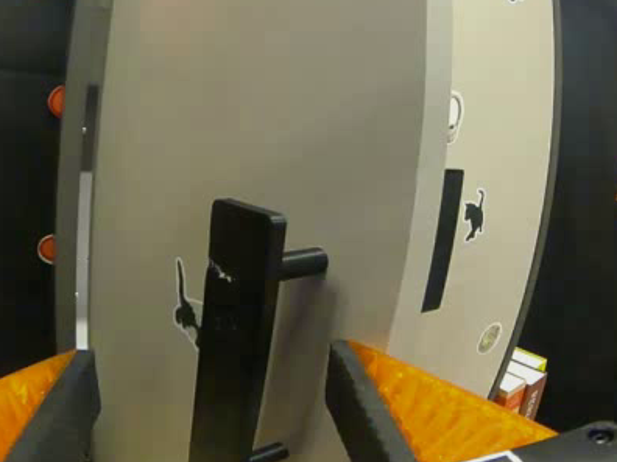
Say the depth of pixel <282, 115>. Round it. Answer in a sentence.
Pixel <282, 115> is at a depth of 0.18 metres.
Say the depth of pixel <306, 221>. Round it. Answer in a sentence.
Pixel <306, 221> is at a depth of 0.17 metres.
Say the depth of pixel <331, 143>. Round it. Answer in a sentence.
Pixel <331, 143> is at a depth of 0.16 metres.
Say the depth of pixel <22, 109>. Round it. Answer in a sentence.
Pixel <22, 109> is at a depth of 0.59 metres.
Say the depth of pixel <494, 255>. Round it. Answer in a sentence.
Pixel <494, 255> is at a depth of 0.52 metres.
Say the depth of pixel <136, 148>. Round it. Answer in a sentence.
Pixel <136, 148> is at a depth of 0.27 metres.
